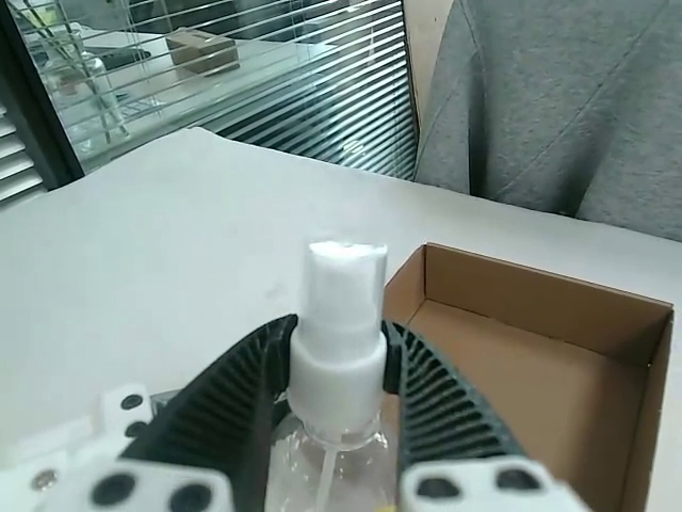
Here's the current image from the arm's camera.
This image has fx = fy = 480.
Please compare the spot at (628, 172) and the spot at (501, 351) and say which is nearer to the camera.
The spot at (501, 351).
For this image, determine the depth of the spot at (30, 329).
42.5 centimetres.
Quick one: depth of the spot at (209, 306)?
43.1 centimetres.
whether the spot at (570, 207) is farther from the viewer than the spot at (612, 153)
Yes.
how far away is the spot at (628, 172) from the spot at (612, 153)
2.4 centimetres.
what is distance of the spot at (590, 250) to the camera
45.5 centimetres.
